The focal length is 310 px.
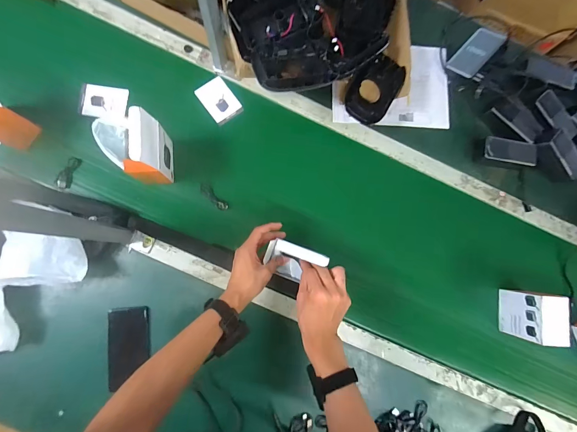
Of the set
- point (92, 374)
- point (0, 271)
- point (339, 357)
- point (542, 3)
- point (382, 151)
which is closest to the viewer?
point (339, 357)

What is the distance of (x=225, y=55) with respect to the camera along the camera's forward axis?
69.0cm

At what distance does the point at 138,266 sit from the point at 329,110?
548mm

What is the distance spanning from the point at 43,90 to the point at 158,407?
789 mm

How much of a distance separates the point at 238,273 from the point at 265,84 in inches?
13.24

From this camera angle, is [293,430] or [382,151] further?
[382,151]

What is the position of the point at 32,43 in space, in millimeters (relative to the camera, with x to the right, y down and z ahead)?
(-593, -402, 712)

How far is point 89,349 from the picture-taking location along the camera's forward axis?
61.3 centimetres

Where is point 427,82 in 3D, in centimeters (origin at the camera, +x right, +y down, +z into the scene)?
(34.5, -33.3, 76.5)

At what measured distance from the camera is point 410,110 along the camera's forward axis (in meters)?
0.76

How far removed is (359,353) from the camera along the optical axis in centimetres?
67.2

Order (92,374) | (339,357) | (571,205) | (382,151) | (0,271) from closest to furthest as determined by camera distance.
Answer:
(339,357) → (0,271) → (92,374) → (382,151) → (571,205)

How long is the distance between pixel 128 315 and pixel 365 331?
0.50 meters

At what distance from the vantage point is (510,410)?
0.69 m

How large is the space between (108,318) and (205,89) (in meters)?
0.53

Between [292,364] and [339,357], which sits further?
[292,364]

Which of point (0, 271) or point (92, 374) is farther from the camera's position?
point (92, 374)

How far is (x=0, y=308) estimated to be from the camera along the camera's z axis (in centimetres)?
55.0

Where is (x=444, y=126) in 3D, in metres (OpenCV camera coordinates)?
(0.387, -0.222, 0.761)

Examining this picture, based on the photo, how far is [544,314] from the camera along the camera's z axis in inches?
24.67

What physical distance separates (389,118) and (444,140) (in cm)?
16.3

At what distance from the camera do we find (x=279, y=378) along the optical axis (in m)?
0.65

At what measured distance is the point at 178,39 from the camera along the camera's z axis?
0.70 meters
